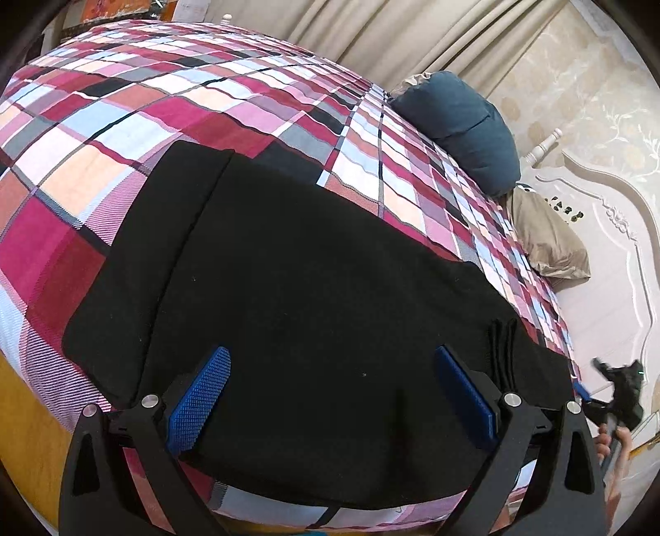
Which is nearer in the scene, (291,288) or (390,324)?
(291,288)

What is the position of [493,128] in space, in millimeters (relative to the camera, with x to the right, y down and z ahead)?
(561, -508, 628)

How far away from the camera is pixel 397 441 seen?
4.63 inches

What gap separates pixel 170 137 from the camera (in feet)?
0.503

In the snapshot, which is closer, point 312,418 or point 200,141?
point 312,418

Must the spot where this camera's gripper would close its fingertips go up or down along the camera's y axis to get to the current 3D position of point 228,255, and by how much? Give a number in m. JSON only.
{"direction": "up", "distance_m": 0.045}

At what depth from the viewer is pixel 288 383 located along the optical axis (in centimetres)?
11.1

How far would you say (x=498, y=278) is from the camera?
1.213 ft

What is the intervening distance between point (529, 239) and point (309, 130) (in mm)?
761

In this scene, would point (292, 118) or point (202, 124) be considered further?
point (292, 118)

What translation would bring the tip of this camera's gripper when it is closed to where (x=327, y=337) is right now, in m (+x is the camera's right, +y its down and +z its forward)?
(-0.002, -0.002, 0.001)

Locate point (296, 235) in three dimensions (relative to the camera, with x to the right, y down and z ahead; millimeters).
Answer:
(-20, -24, 147)

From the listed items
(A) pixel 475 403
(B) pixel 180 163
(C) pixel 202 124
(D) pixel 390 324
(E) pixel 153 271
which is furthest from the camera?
(C) pixel 202 124

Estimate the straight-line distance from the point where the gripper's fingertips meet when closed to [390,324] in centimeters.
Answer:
4.6

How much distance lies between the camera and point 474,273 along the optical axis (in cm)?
25.1

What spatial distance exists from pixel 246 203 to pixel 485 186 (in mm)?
889

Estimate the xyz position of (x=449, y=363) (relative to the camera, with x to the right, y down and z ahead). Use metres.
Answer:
(0.048, 0.036, 0.092)

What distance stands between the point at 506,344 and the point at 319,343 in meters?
0.193

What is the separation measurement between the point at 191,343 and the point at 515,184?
1.036 meters

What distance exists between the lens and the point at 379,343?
14.6cm

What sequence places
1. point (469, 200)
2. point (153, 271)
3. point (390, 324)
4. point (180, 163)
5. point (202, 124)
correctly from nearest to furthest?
point (153, 271) → point (180, 163) → point (390, 324) → point (202, 124) → point (469, 200)

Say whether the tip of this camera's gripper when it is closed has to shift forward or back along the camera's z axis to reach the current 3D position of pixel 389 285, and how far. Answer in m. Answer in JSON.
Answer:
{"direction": "forward", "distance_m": 0.040}

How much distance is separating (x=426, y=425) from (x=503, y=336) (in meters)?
0.139

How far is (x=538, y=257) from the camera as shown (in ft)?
1.990

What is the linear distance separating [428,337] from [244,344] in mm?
125

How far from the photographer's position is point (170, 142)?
0.496ft

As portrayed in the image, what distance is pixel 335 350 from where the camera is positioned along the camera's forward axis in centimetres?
13.0
